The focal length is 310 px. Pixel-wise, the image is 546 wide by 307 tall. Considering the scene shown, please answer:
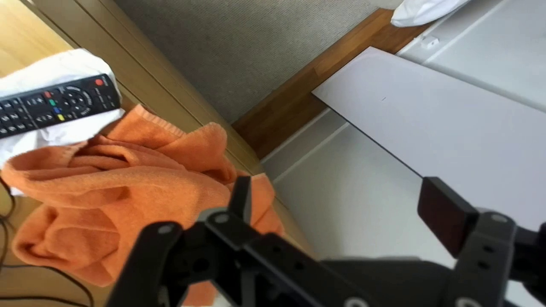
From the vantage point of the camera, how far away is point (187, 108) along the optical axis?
78.7 centimetres

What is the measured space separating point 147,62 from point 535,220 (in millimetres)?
867

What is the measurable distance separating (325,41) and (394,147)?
23.21 inches

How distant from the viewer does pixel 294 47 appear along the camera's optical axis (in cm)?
122.8

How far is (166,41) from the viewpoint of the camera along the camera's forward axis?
1.079 metres

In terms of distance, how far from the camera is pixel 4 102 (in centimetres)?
38.7

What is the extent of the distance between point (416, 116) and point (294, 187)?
0.437m

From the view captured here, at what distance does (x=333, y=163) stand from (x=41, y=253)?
0.790m

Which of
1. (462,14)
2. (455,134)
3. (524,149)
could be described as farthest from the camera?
(462,14)

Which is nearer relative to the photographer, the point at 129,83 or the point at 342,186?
the point at 129,83

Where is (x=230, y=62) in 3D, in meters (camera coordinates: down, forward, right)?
(-0.347, 1.180, -0.169)

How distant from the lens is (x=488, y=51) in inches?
38.43

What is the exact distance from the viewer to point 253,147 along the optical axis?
129.0 cm

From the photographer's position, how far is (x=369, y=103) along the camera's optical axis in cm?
107.3

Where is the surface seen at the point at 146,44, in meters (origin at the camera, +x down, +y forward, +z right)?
(-0.321, 0.910, -0.374)

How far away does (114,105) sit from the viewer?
41.7 cm

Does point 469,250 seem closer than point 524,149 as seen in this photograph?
Yes

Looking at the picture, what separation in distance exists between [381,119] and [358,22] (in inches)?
19.80

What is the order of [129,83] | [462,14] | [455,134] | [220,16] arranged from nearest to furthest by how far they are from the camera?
[129,83], [455,134], [220,16], [462,14]

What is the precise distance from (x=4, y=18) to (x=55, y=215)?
0.268 metres

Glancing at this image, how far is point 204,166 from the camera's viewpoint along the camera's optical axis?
49.5 cm

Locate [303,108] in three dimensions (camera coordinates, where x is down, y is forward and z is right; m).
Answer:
(-0.193, 1.292, 0.116)

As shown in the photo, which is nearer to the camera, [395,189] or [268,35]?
[395,189]
